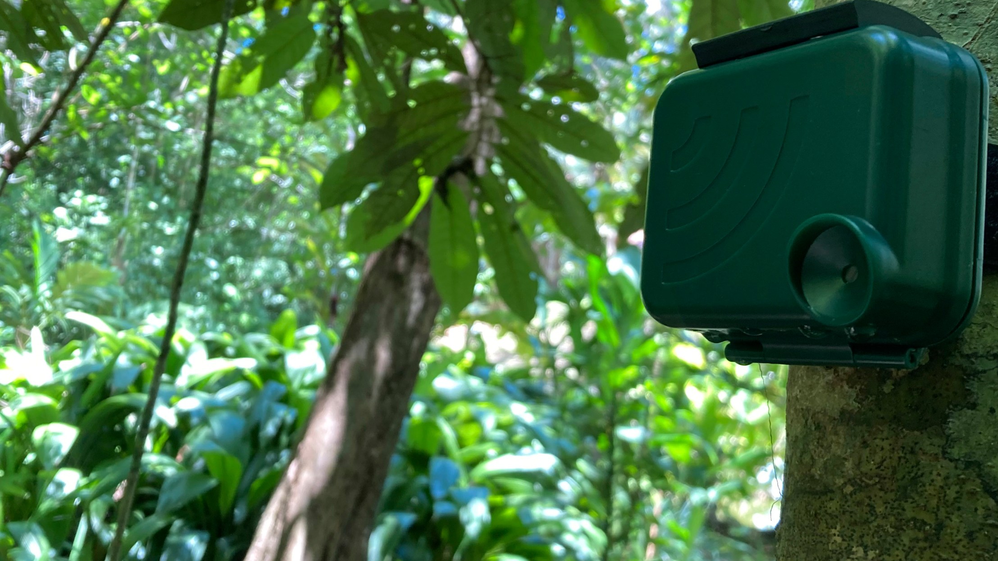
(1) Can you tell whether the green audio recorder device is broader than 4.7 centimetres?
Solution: Yep
